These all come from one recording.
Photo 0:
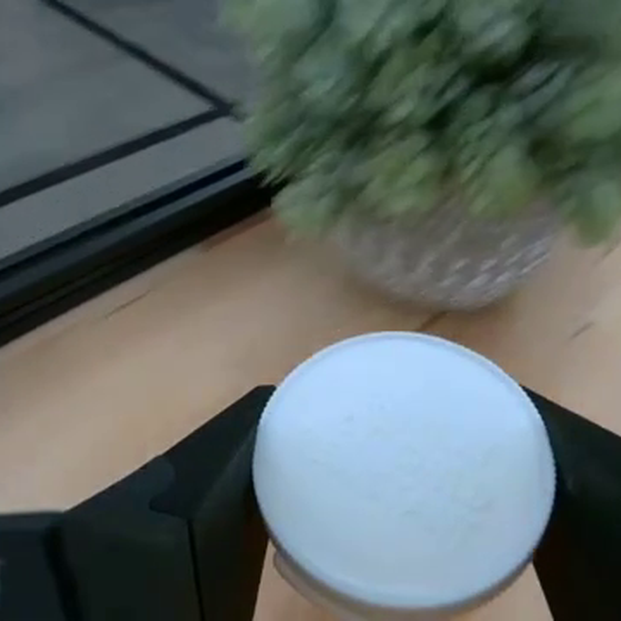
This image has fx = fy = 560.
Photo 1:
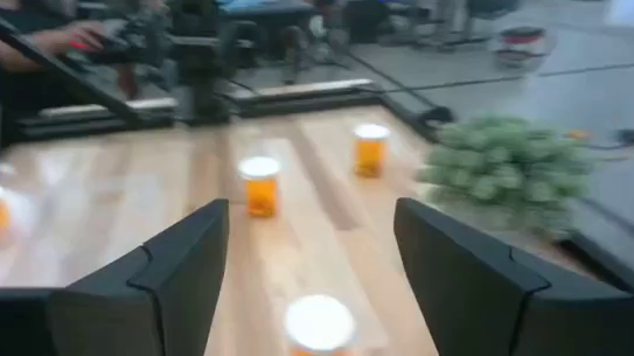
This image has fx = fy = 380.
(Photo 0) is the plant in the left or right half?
Right.

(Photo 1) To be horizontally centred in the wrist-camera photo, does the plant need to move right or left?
Left.

